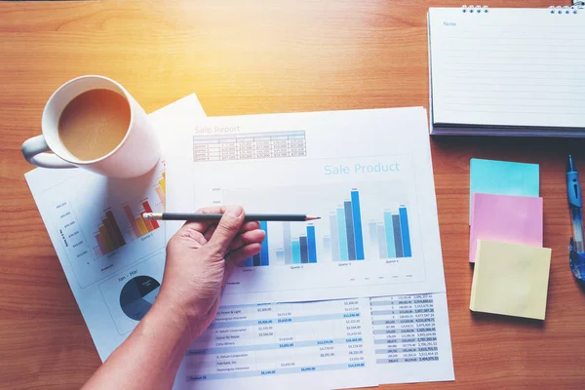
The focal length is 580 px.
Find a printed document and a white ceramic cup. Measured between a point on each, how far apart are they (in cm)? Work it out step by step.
Printed document: at (327, 186), depth ≈ 61.8 cm
White ceramic cup: at (113, 161), depth ≈ 55.2 cm
Gap in the image plane ≈ 21.0 cm
Depth gap = 61.8 - 55.2 = 6.6 cm
Distance = √(gap in the image plane² + depth gap²) = √(21.0² + 6.6²) = 22.0 cm
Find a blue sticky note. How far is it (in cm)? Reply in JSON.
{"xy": [503, 178], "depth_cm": 61.8}
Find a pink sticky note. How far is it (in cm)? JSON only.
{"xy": [505, 220], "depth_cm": 60.9}
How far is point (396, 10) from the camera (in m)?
0.643
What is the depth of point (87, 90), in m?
0.571
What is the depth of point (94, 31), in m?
0.636
